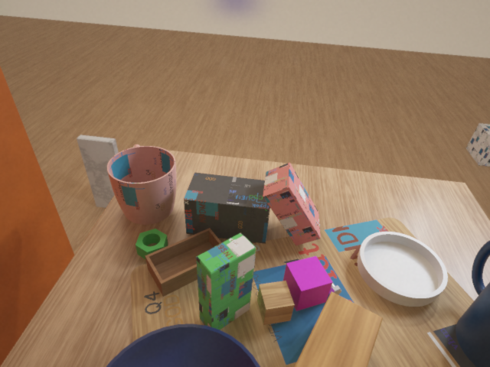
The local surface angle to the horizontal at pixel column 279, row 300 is 0 degrees.
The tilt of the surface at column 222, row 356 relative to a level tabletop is 40 degrees.
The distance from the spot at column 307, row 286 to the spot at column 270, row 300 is 39 millimeters.
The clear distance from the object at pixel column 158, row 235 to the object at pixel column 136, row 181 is 23 millimeters.
